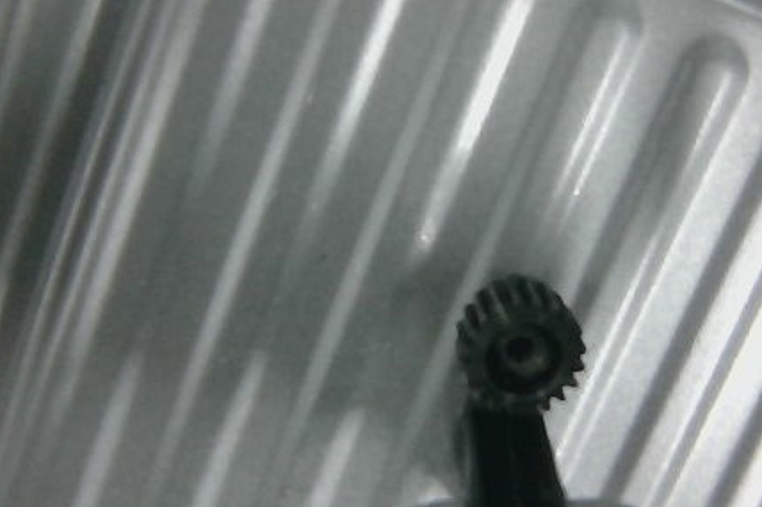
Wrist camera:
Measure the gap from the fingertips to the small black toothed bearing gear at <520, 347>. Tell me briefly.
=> Measured from the fingertips, the small black toothed bearing gear at <520, 347> is 31 millimetres away.
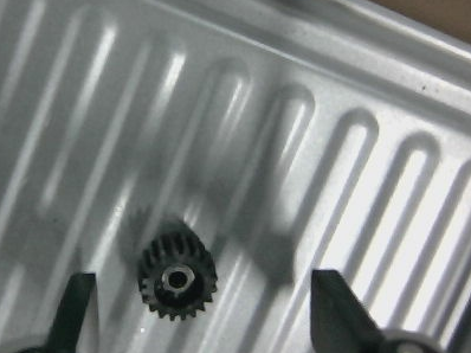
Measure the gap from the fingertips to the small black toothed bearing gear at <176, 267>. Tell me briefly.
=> Measured from the fingertips, the small black toothed bearing gear at <176, 267> is 16 millimetres away.
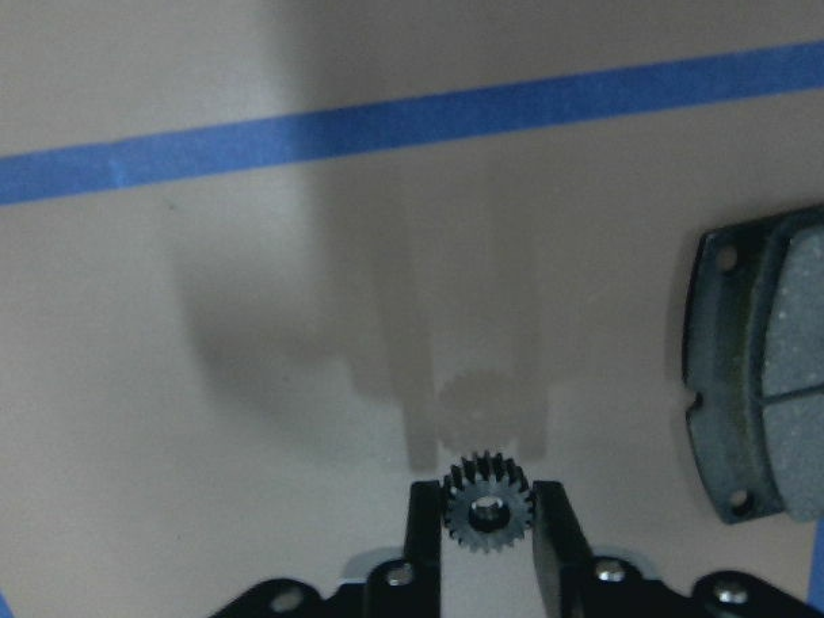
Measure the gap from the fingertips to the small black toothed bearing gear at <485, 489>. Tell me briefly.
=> Measured from the fingertips, the small black toothed bearing gear at <485, 489> is 17 millimetres away.
